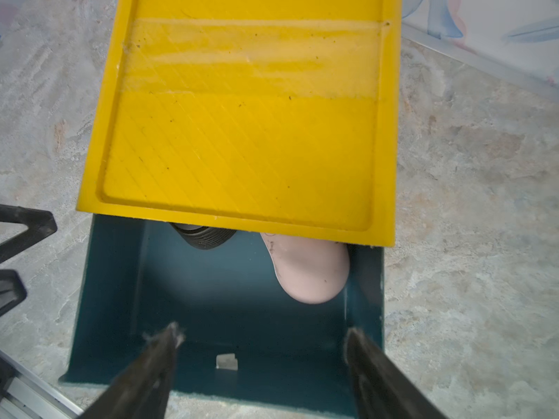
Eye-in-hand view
Looking at this wrist-camera photo, should the end effector go up or down to be pointed right at the pulled-out yellow drawer at (245,130)? up
The pulled-out yellow drawer at (245,130): how far in front of the fingers, along the direction the hand points? Roughly is fine. roughly 89 mm
Sideways distance, fingertips to the pulled-out yellow drawer at (245,130)? Roughly is fine. 16 mm to the left
